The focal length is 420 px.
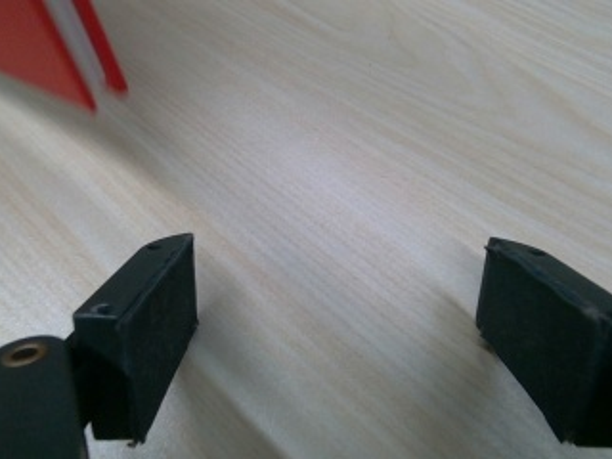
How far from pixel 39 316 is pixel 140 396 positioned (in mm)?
55

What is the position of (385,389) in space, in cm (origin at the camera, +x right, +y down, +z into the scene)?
(1.8, 3.7, 9.6)

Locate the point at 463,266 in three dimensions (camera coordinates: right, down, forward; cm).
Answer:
(4.2, 1.0, 11.3)

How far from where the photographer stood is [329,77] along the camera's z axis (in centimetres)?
14.9

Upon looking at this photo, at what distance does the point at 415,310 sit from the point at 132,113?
109 millimetres

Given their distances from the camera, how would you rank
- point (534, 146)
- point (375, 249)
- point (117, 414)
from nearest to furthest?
point (117, 414) < point (375, 249) < point (534, 146)

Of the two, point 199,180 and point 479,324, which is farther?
point 199,180

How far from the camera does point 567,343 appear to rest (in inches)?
2.56

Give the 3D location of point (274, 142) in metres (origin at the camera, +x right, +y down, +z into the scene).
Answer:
(-0.010, -0.028, 0.133)

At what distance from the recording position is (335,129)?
0.447 feet

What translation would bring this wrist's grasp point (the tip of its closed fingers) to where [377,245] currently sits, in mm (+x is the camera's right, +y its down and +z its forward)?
(14, -2, 3)

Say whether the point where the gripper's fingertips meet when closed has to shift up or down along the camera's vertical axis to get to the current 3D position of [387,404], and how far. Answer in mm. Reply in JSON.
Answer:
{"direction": "down", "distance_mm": 33}

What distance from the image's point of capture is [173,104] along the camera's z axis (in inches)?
5.51

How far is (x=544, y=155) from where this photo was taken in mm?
134

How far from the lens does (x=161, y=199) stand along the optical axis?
0.394ft

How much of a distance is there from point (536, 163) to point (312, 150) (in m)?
0.071

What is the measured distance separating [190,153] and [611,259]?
12.5cm

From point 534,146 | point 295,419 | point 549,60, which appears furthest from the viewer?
point 549,60

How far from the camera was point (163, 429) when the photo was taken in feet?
0.294

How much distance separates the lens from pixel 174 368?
7.7 centimetres

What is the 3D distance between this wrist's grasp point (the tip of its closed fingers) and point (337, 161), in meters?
0.033

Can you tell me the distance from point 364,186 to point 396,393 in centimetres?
5.9

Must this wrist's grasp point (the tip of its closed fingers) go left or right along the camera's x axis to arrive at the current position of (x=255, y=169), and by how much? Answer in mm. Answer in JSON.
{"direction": "left", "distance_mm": 22}

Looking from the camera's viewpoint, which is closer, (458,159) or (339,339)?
(339,339)

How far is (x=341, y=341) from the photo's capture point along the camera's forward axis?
0.332 ft

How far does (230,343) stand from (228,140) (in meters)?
0.065

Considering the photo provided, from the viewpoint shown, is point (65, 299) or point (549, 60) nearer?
point (65, 299)
